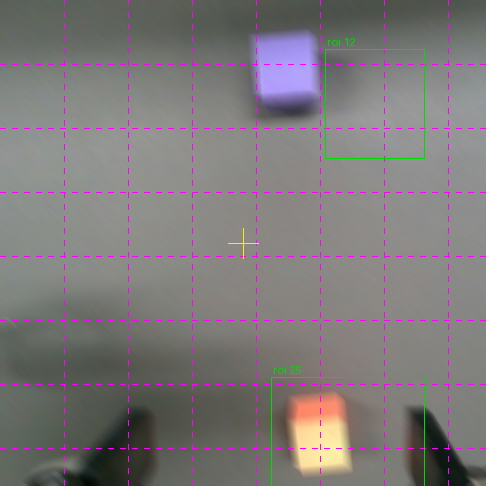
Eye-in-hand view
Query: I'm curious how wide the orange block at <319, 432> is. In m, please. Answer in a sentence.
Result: Width-wise, the orange block at <319, 432> comes in at 0.06 m.
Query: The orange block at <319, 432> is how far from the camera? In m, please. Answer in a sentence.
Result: The camera is separated from the orange block at <319, 432> by 0.50 m.
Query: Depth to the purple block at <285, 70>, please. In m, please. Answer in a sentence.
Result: The estimated depth of the purple block at <285, 70> from the camera is 0.44 m.
